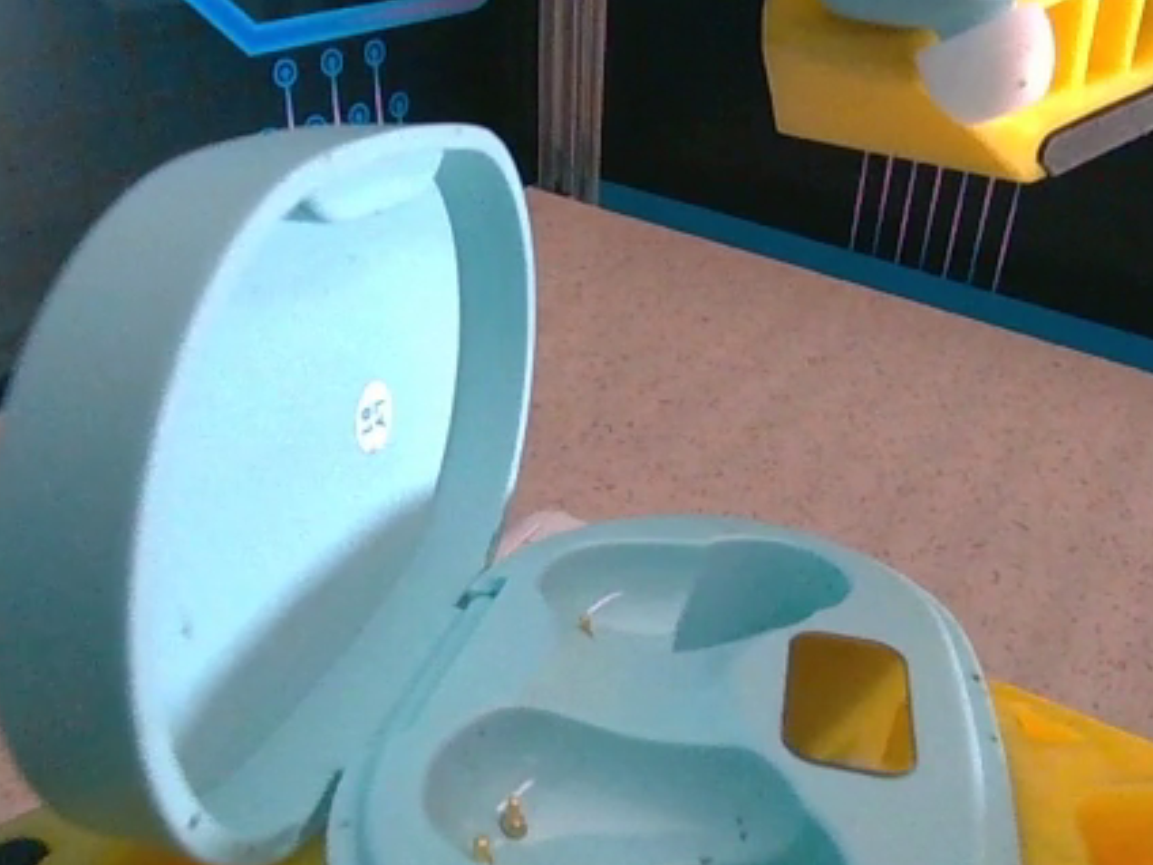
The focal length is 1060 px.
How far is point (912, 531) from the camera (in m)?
0.49
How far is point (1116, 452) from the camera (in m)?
0.56
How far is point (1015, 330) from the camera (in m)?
0.73
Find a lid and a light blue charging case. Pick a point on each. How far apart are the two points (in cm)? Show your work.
Lid: pixel (267, 403), depth ≈ 6.7 cm
Light blue charging case: pixel (262, 643), depth ≈ 7.0 cm
Offset in the image plane ≈ 1.6 cm
Depth offset = 7.0 − 6.7 = 0.3 cm
Distance = √(offset in the image plane² + depth offset²) = √(1.6² + 0.3²) = 1.6 cm
